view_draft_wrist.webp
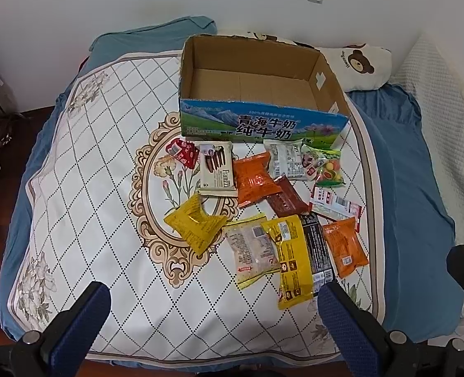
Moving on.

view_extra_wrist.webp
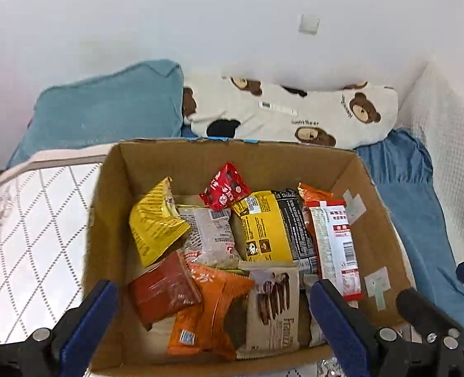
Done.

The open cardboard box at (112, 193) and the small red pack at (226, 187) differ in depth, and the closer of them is the open cardboard box.
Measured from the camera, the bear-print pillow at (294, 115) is 39.6 inches away.
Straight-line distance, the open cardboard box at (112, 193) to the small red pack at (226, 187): 5.6 inches.
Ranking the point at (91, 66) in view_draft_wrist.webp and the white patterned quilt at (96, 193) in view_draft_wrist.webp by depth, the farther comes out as the point at (91, 66) in view_draft_wrist.webp.
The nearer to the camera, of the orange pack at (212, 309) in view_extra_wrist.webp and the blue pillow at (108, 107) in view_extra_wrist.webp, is the orange pack.
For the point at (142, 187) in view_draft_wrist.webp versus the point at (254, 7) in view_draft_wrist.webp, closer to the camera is the point at (142, 187) in view_draft_wrist.webp.
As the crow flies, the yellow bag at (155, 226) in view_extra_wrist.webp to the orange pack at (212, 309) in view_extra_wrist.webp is 4.3 inches.
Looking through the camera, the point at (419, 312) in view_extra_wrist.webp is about 3.8 inches away.
